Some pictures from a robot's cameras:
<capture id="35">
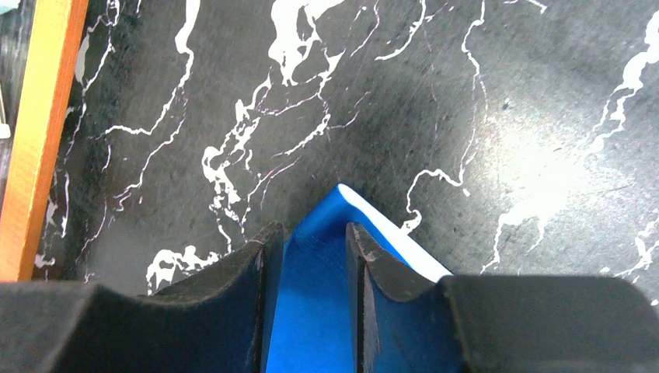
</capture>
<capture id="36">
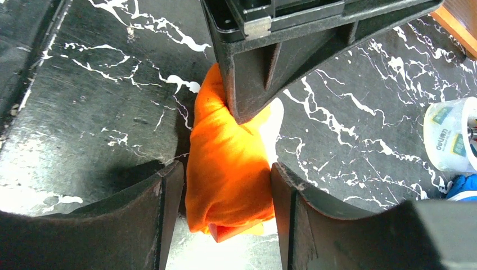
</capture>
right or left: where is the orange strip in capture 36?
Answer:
Right.
